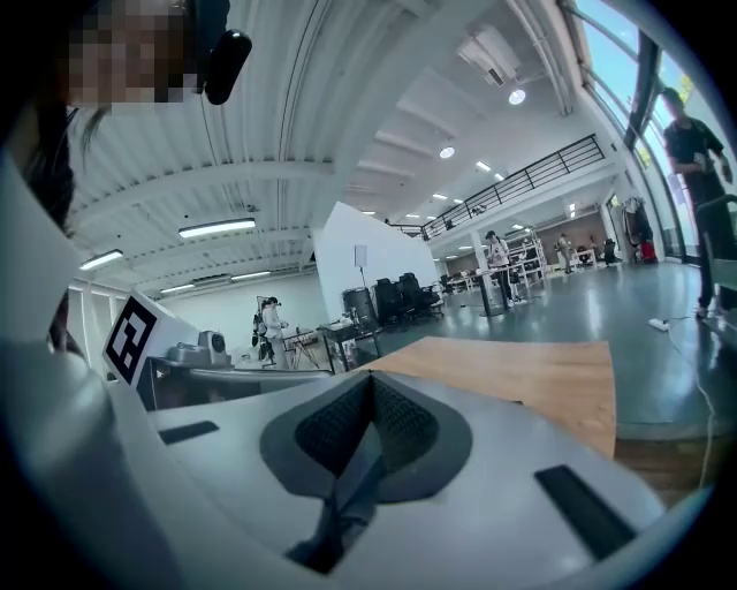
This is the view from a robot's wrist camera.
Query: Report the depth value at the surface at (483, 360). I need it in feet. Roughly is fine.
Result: 2ft.
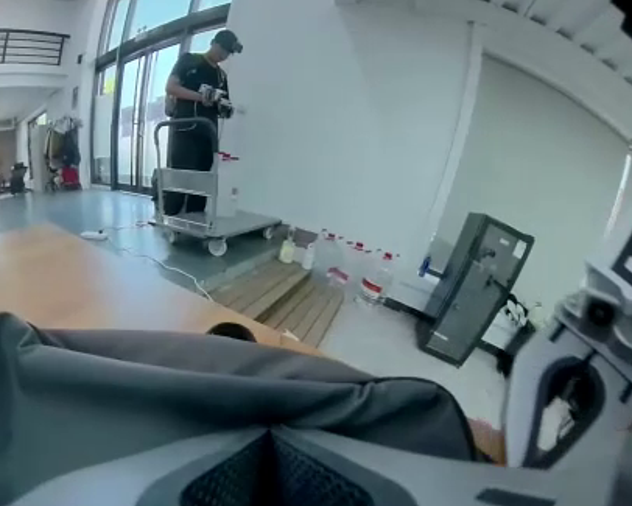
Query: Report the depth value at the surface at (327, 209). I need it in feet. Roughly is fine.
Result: 7ft.
